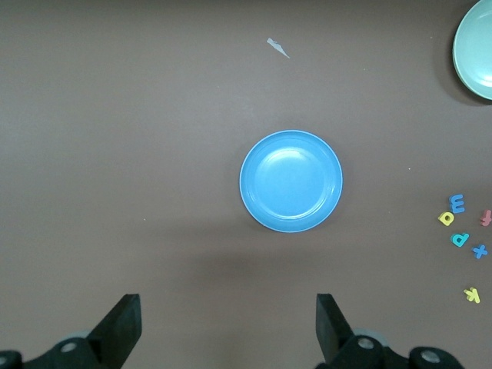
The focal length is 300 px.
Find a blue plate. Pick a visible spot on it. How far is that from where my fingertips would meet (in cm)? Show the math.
Where the fingertips would meet: pixel (229, 300), depth ≈ 16.4 cm
Blue plate: pixel (290, 181), depth ≈ 58.6 cm
Ahead = object depth − fingertip depth = 58.6 − 16.4 = 42.2 cm
Right of the fingertips ≈ 9.4 cm
Down from the fingertips ≈ -7.6 cm
Distance = √(ahead² + right² + down²) = √(42.2² + 9.4² + (-7.6)²) = 43.9 cm
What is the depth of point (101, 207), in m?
0.600
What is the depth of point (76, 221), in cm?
60.4
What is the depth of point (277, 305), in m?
0.620
